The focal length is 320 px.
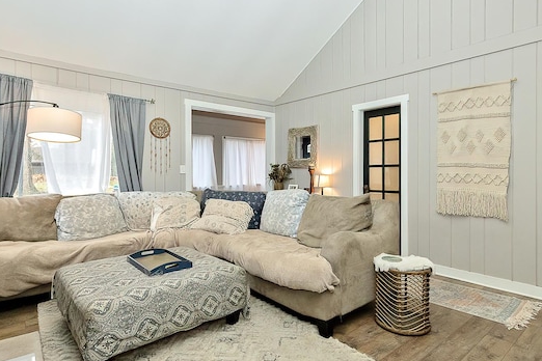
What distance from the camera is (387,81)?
3.83 meters

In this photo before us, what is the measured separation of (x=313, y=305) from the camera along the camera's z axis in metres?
2.09

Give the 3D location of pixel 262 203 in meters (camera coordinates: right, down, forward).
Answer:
(-0.10, 0.26, 3.56)

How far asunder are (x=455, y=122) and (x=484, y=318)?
6.10 feet

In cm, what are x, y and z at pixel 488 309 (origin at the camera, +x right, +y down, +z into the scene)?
(169, 101, 244)

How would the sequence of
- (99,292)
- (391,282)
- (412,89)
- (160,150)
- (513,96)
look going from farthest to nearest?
(160,150) → (412,89) → (513,96) → (391,282) → (99,292)

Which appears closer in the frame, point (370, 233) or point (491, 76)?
point (370, 233)

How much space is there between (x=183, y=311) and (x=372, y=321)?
133 centimetres

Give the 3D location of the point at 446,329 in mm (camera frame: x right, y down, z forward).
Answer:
(1194, 1012, 2131)

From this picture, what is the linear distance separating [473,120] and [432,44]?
0.96 m

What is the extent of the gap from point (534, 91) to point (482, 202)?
104 cm

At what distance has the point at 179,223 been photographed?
3.47 m

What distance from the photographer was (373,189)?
4188 mm

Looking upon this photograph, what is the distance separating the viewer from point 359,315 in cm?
237

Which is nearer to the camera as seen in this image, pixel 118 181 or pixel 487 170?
pixel 487 170

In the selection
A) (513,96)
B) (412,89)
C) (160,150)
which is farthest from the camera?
(160,150)

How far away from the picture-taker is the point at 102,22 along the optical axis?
3.37m

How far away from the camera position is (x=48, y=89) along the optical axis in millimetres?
3497

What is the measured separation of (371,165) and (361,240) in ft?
7.04

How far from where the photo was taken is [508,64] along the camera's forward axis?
9.61 ft

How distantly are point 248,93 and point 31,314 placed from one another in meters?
3.82

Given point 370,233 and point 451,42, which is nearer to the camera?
point 370,233

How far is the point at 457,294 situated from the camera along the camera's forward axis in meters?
2.78
